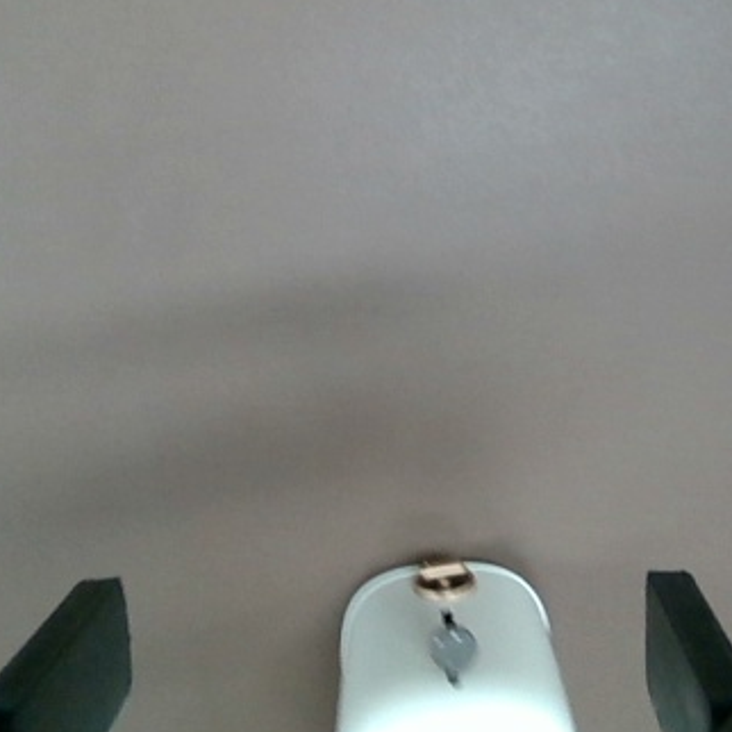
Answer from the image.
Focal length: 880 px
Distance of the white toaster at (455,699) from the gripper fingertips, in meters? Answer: 0.325 meters
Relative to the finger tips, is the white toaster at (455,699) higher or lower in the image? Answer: lower
